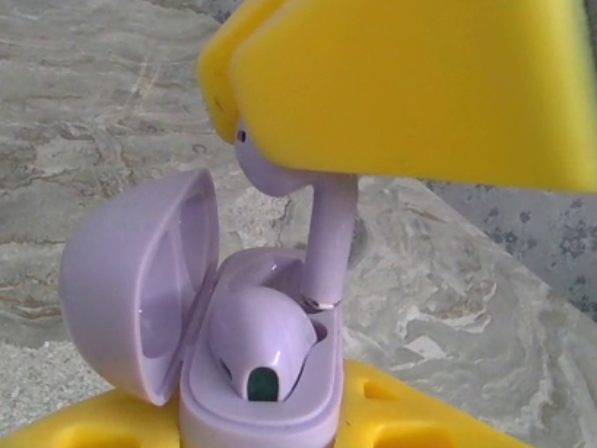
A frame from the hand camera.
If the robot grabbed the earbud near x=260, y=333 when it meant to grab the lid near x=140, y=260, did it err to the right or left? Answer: right
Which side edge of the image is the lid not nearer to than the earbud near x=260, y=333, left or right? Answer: right
